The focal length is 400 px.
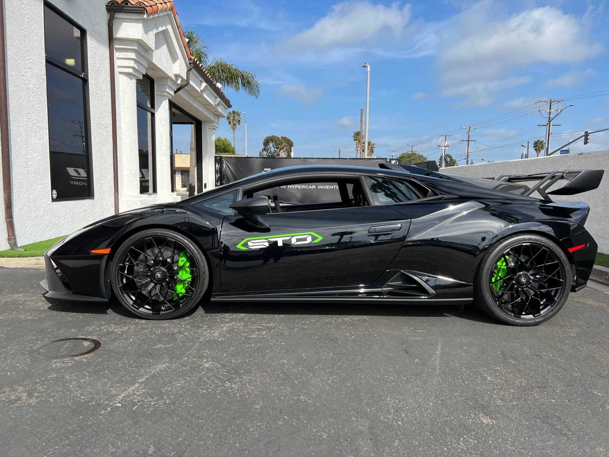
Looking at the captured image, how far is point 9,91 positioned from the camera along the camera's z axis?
5.70m

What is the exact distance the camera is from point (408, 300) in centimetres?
310

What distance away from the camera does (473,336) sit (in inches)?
116

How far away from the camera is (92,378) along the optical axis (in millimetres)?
2230

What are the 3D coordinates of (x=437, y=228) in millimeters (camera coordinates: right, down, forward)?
(1036, -4, 3117)

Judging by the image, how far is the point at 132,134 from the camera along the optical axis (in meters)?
8.72

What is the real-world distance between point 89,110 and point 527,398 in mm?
8291

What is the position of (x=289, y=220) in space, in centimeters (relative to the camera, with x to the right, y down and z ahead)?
(-11, -7, 310)

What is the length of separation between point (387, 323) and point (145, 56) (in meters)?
8.63

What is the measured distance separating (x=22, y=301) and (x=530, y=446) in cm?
397

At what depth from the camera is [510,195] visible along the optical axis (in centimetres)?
334

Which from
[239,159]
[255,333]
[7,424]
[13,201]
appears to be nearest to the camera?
[7,424]

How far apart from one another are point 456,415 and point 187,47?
12.4 meters

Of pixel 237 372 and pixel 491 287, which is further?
pixel 491 287

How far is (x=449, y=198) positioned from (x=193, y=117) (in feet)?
51.4

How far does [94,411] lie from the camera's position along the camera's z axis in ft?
6.32

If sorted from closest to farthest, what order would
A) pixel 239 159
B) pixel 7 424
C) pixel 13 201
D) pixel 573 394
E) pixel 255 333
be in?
1. pixel 7 424
2. pixel 573 394
3. pixel 255 333
4. pixel 13 201
5. pixel 239 159

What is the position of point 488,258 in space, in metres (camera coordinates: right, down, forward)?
(1.43, 0.23, 3.10)

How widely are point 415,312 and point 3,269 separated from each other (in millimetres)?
4874

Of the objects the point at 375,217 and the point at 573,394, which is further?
the point at 375,217

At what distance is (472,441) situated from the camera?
177 centimetres

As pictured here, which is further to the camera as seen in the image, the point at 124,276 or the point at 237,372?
the point at 124,276

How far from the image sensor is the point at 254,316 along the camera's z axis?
10.7 ft
